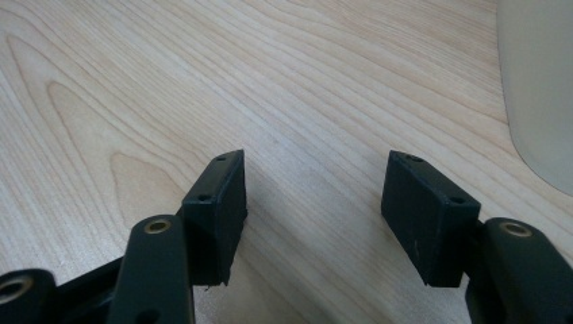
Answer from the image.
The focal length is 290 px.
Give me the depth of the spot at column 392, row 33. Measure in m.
0.159
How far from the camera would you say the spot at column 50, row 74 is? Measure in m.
0.144
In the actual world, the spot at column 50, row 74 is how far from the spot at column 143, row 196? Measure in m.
0.090
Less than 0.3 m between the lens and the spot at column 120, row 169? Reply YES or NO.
YES
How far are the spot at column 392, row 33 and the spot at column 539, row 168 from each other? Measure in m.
0.094
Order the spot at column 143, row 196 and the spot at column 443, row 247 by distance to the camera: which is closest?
spot at column 443, row 247
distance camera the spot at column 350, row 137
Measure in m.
0.125
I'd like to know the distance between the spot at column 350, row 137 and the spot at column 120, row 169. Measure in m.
0.095
